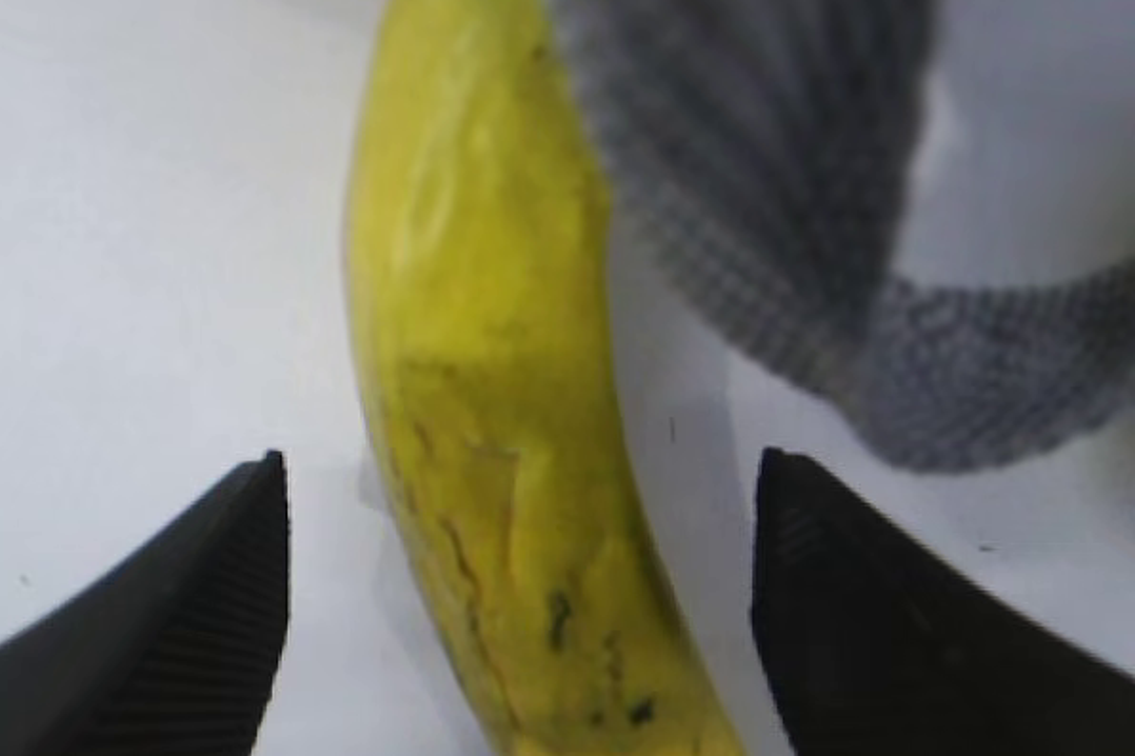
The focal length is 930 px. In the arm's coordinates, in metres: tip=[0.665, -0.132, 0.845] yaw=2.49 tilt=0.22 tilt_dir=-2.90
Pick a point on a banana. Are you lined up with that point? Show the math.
Banana: pixel (486, 412)
Spot straight below the gripper: (520, 518)
Error right in the image ~ -0.005 m
Error up in the image ~ 0.015 m
Image right, in the arm's axes = (cos(yaw), sin(yaw)) = (cos(2.49), sin(2.49)) = (-0.795, 0.606)
Image up, in the arm's axes = (-sin(yaw), cos(yaw)) = (-0.606, -0.795)
Move = error right * image right + error up * image up = -0.005 * (-0.795, 0.606) + 0.015 * (-0.606, -0.795) = (-0.005, -0.015) m
Target = tip + move = (0.665, -0.132) + (-0.005, -0.015) = (0.660, -0.147) m
Length of the move = sqrt((-0.005)**2 + (-0.015)**2) = 0.016 m
Lined up (within 0.02 m)? 0.016 < 0.02, so yes
